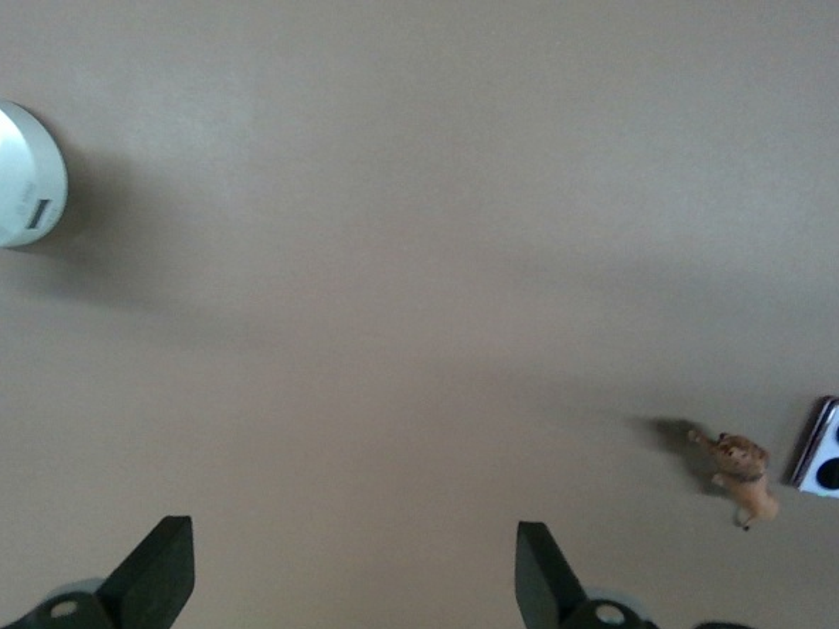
depth of the lion at (740, 469)
Answer in m.
0.403 m
Relative to where the hand is now, is the lion at (740, 469) left or right?
right
